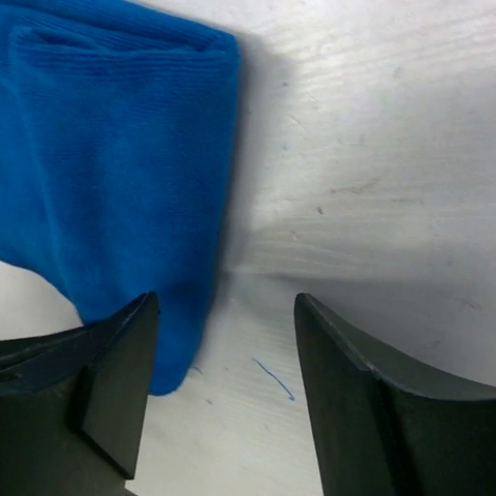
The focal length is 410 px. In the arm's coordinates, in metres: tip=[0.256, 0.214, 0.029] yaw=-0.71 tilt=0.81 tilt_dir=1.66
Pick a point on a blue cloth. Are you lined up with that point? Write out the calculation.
Blue cloth: at (74, 119)
Where the gripper would land if lowered straight down: (253, 287)
Error right in the image ~ -0.037 m
Error up in the image ~ 0.064 m
Image right, in the arm's axes = (cos(yaw), sin(yaw)) = (cos(-0.71), sin(-0.71)) = (0.758, -0.652)
Image up, in the arm's axes = (-sin(yaw), cos(yaw)) = (0.652, 0.758)
Move = error right * image right + error up * image up = -0.037 * (0.758, -0.652) + 0.064 * (0.652, 0.758) = (0.014, 0.073) m
New position = tip + move = (0.256, 0.214) + (0.014, 0.073) = (0.270, 0.287) m
Length of the move = sqrt(0.014**2 + 0.073**2) = 0.074 m
Lined up (within 0.02 m)? 0.074 >= 0.02, so no
